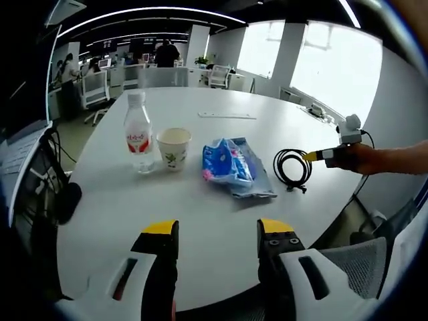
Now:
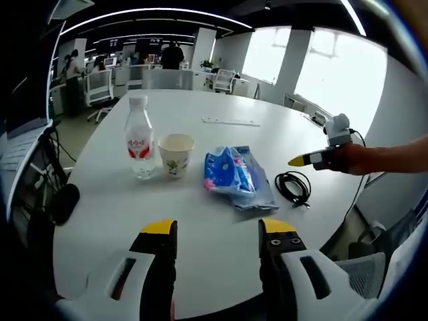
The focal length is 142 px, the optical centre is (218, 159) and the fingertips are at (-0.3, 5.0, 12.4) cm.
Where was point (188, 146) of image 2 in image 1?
[186, 138]
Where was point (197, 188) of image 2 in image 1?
[196, 179]
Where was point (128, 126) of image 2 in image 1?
[127, 121]
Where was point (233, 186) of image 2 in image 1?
[230, 174]
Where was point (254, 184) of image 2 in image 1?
[251, 173]
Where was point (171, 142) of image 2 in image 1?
[169, 135]
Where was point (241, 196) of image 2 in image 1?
[238, 185]
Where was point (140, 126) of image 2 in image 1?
[138, 121]
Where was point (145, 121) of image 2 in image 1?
[143, 116]
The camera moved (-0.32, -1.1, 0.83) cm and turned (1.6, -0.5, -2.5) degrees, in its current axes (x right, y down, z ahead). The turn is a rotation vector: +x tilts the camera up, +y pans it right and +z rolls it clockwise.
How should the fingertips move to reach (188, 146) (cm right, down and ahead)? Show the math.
Same point in image 1: (186, 138)
Lens distortion: small
Without the rotation = (186, 138) rotated by (-1.6, 0.5, 2.5) degrees = (188, 141)
Disparity in y = 141 - 146 = -5 px, too small to triangulate
Estimated depth: about 29.5 cm
Right of the camera = (x - centre x) * depth / focal length = (188 - 218) * 29.5 / 142 = -6.2 cm
Down from the camera = (y - centre y) * depth / focal length = (146 - 159) * 29.5 / 142 = -2.7 cm
Offset = (right, down, depth) - fingertips = (-6.2, -2.7, 29.5) - (-0.3, 5.0, 12.4) = (-5.9, -7.7, 17.1) cm
Would the fingertips close on that exact spot? no
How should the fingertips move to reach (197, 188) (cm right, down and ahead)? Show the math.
Same point in image 1: (196, 179)
Lens distortion: small
Without the rotation = (196, 179) rotated by (-1.6, 0.5, 2.5) degrees = (196, 182)
Disparity in y = 182 - 188 = -6 px, too small to triangulate
Estimated depth: about 29.6 cm
Right of the camera = (x - centre x) * depth / focal length = (197 - 218) * 29.6 / 142 = -4.4 cm
Down from the camera = (y - centre y) * depth / focal length = (188 - 159) * 29.6 / 142 = 6.0 cm
Offset = (right, down, depth) - fingertips = (-4.4, 6.0, 29.6) - (-0.3, 5.0, 12.4) = (-4.1, 1.0, 17.2) cm
Would the fingertips close on that exact spot? no
